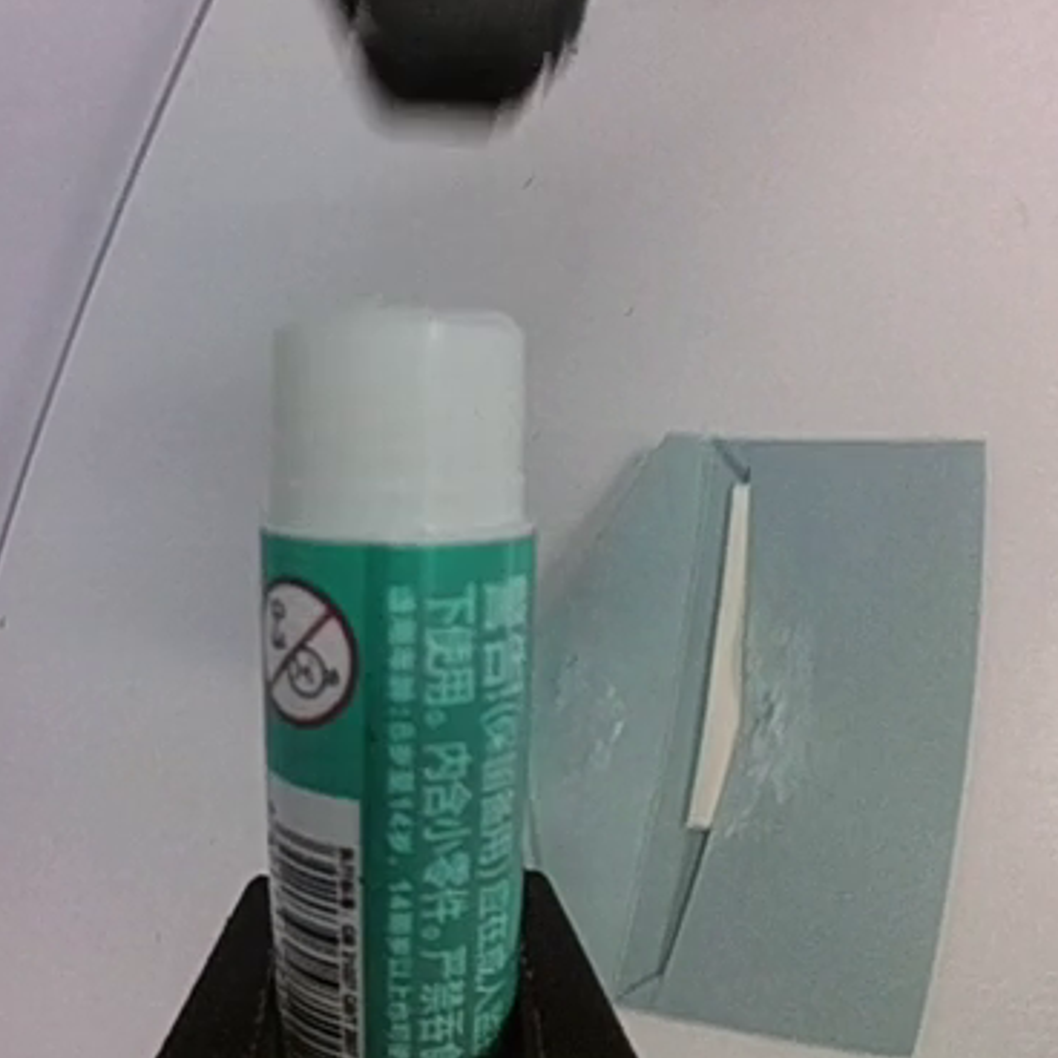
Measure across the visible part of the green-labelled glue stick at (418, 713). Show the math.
Actual size ~ 1.7 cm
Edge pixels: (263, 713), (527, 713)
Apparent size = 527 - 263 = 264 px
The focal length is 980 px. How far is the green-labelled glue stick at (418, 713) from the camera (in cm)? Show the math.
Distance from the camera = focal length * actual size / apparent size = 980 * 1.7 / 264 = 6.3 cm
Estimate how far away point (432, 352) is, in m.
0.060
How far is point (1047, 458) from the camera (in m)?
0.304
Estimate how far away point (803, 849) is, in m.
0.295
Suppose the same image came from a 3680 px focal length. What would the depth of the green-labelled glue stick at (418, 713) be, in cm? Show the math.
Distance from the camera = focal length * actual size / apparent size = 3680 * 1.7 / 264 = 23.7 cm
